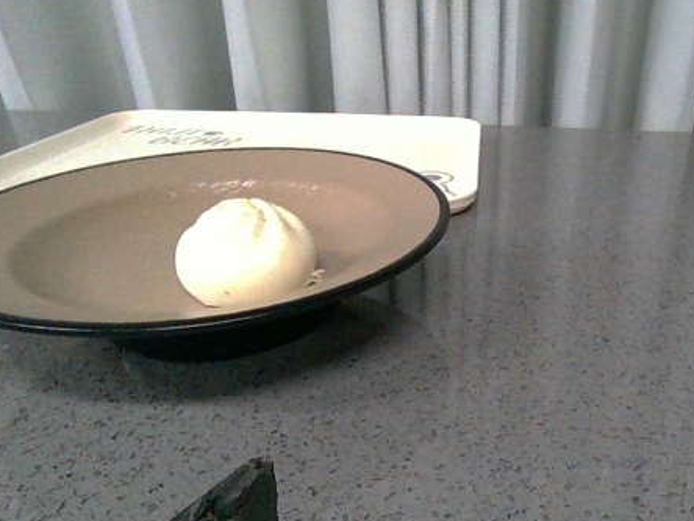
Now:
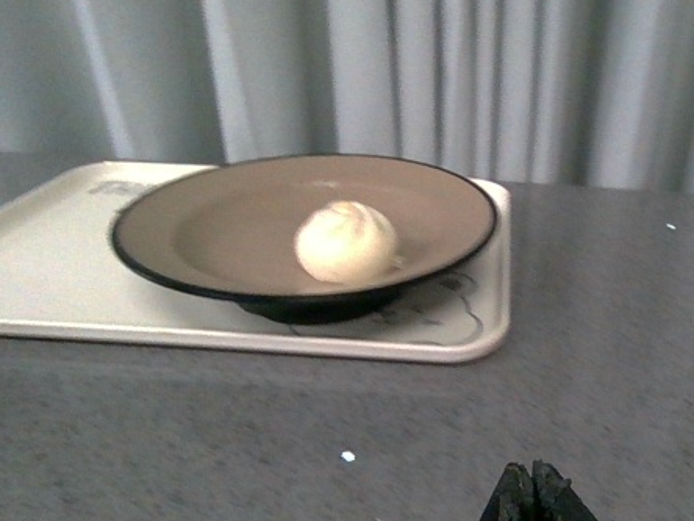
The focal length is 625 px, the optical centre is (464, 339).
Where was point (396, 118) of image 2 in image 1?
[384, 69]
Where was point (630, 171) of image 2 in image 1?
[587, 111]
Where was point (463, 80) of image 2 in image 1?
[441, 33]
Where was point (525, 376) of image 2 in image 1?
[491, 229]
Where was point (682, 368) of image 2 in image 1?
[616, 225]
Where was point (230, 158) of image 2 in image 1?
[239, 106]
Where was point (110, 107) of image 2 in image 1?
[137, 63]
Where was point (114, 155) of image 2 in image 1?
[139, 108]
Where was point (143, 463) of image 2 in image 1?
hidden
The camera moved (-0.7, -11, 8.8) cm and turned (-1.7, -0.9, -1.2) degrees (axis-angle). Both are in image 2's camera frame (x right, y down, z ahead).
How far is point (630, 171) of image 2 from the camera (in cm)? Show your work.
Same point in image 1: (587, 111)
Lens distortion: small
Corrected for the turn = (587, 111) rotated by (1.7, 0.9, 1.2) degrees = (604, 92)
Parallax in y = 92 - 171 = -79 px
Pixels from centre = 92 - 339 = -247 px
Depth = (focal length × move down - pixels from centre × move ahead) / parallax = (625 × (-11) - (-247) × 8.8) / (-79) = (-6875 - (-2173.6)) / (-79) = -4701.4 / (-79) = 59.5 cm
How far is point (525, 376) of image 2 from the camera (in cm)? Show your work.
Same point in image 1: (491, 229)
Lens distortion: small
Corrected for the turn = (491, 229) rotated by (1.7, 0.9, 1.2) degrees = (504, 210)
Parallax in y = 210 - 376 = -166 px
Pixels from centre = 210 - 339 = -129 px
Depth = (focal length × move down - pixels from centre × move ahead) / parallax = (625 × (-11) - (-129) × 8.8) / (-166) = (-6875 - (-1135.2)) / (-166) = -5739.8 / (-166) = 34.6 cm
